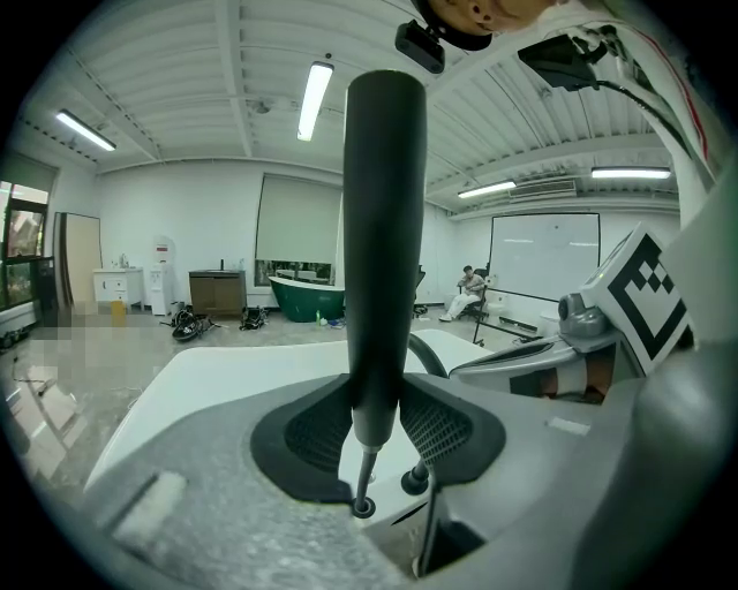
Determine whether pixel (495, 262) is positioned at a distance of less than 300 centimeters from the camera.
Yes
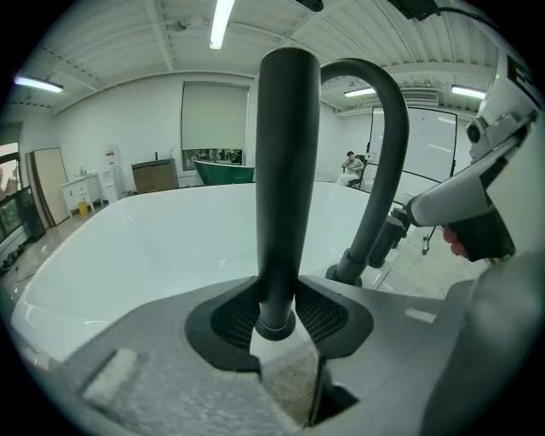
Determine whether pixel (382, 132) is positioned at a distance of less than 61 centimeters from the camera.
No
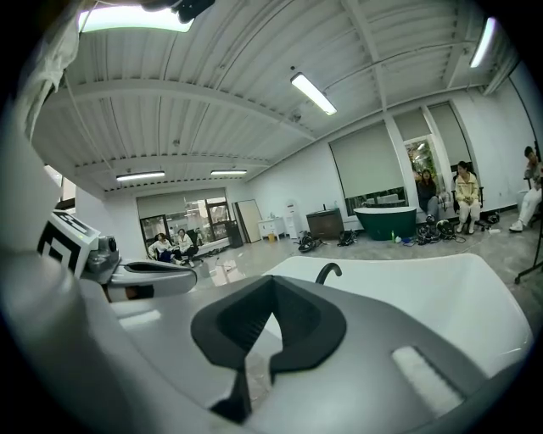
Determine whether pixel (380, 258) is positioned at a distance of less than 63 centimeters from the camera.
No
